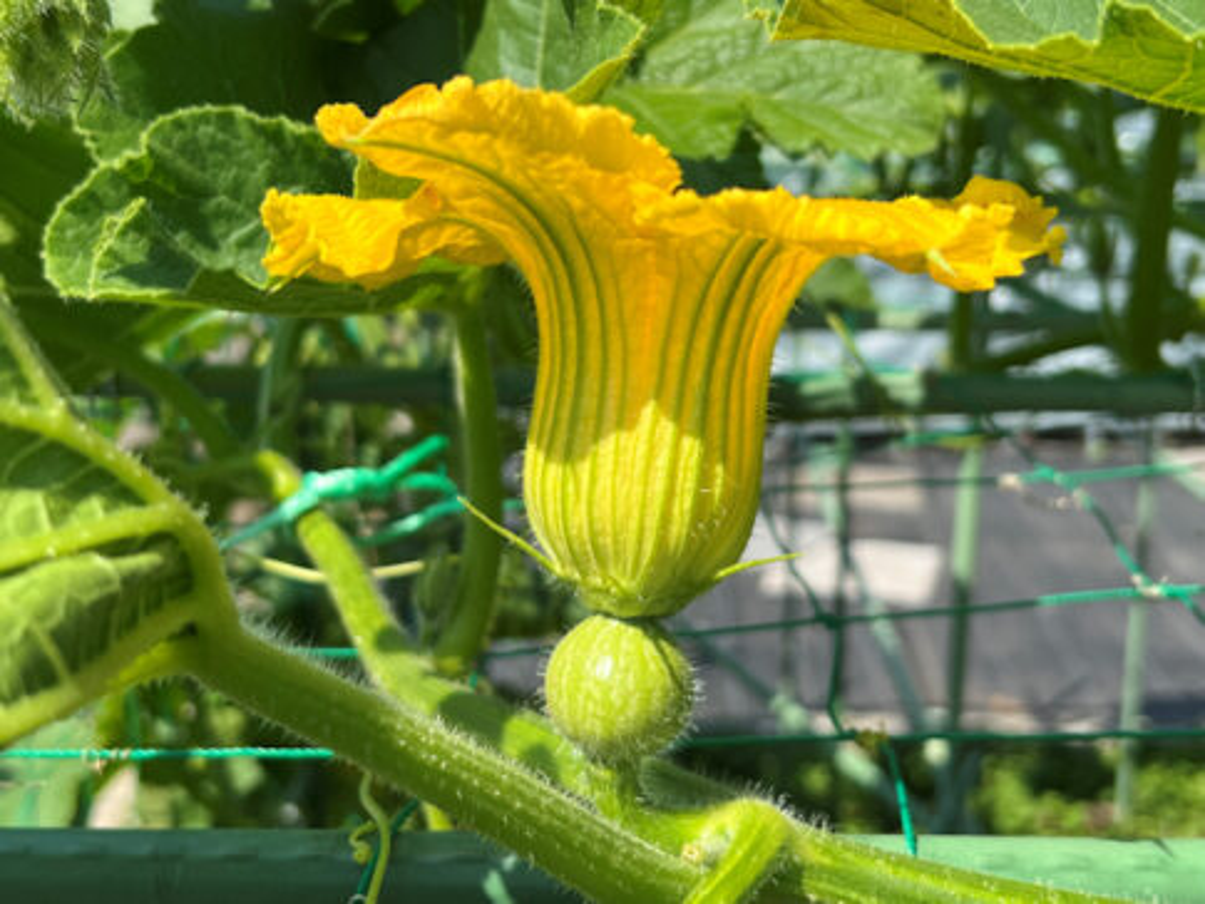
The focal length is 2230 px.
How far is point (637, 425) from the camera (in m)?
0.419
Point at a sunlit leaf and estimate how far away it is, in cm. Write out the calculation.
Pixel: (200, 217)
Endpoints: (45, 237), (349, 187)
Span in the image = sqrt((349 - 45)^2 + (237 - 187)^2) = 308 px
True span: about 6.5 cm
Distance = focal length * true span / span in the image = 2230 * 6.5 / 308 = 47.1 cm
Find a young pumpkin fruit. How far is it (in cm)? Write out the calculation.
Pixel: (619, 689)
Endpoints: (552, 651), (684, 728)
Span in the image = sqrt((684 - 552)^2 + (728 - 651)^2) = 153 px
True span: about 2.9 cm
Distance = focal length * true span / span in the image = 2230 * 2.9 / 153 = 42.3 cm
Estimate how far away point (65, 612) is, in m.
0.372
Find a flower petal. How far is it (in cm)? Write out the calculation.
Pixel: (885, 227)
Endpoints: (647, 212), (1059, 242)
Span in the image = sqrt((1059 - 647)^2 + (242 - 212)^2) = 413 px
True span: about 7.1 cm
Distance = focal length * true span / span in the image = 2230 * 7.1 / 413 = 38.3 cm
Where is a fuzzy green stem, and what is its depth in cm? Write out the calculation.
Pixel: (475, 490)
Endpoints: (465, 669), (480, 271)
Span in the image = sqrt((480 - 465)^2 + (669 - 271)^2) = 398 px
True span: about 9.9 cm
Distance = focal length * true span / span in the image = 2230 * 9.9 / 398 = 55.5 cm
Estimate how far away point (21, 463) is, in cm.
39.8
